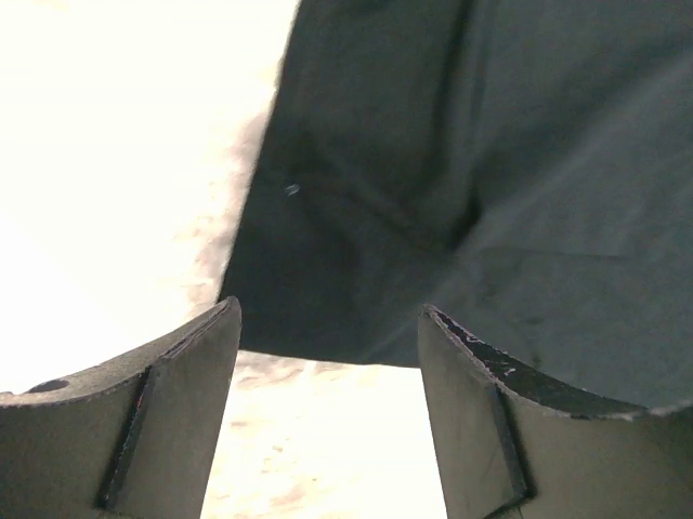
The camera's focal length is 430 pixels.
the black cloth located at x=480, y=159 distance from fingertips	0.136 m
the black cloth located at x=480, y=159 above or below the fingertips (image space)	above
